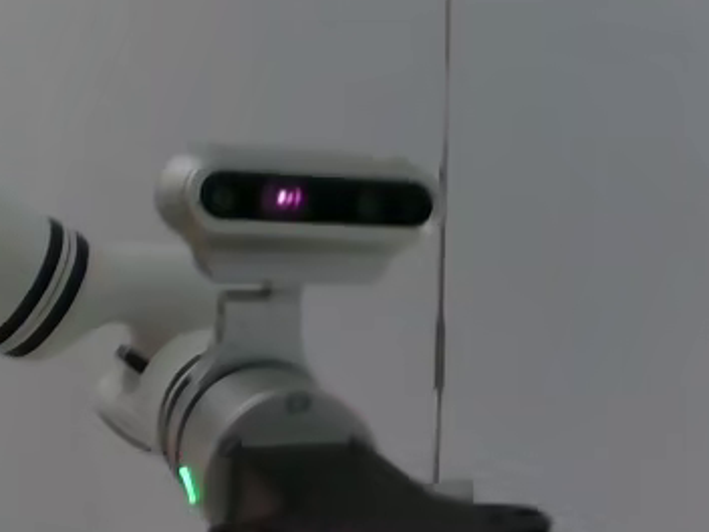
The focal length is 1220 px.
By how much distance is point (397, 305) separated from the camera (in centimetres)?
72.0

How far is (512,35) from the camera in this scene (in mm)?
699

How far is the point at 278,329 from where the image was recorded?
0.433 m

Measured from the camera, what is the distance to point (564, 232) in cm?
71.6

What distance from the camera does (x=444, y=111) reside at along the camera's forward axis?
70.4cm

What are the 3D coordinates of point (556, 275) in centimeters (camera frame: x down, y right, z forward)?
(0.5, 12.0, 71.9)

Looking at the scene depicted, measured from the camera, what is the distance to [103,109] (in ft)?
2.297

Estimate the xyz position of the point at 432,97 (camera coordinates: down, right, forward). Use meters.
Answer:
(-0.098, 0.045, 0.702)

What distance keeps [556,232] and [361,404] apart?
0.506ft

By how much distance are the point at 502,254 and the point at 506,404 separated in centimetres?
9.0

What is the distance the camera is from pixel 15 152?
2.305ft

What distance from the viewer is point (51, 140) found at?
70.2 cm

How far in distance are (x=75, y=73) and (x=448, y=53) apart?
0.693 ft

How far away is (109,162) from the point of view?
2.311 ft

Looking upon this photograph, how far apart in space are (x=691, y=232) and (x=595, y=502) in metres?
0.174

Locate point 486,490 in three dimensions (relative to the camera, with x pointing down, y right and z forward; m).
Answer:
(0.135, 0.080, 0.737)

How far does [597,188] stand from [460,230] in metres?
0.085

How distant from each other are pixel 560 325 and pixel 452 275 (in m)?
0.073
